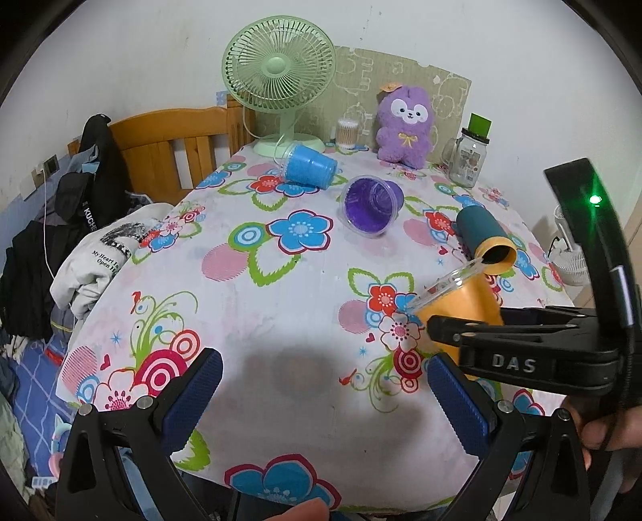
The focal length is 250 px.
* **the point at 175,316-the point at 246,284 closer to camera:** The point at 175,316.
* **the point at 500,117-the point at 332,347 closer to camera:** The point at 332,347.
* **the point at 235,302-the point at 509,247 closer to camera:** The point at 235,302.
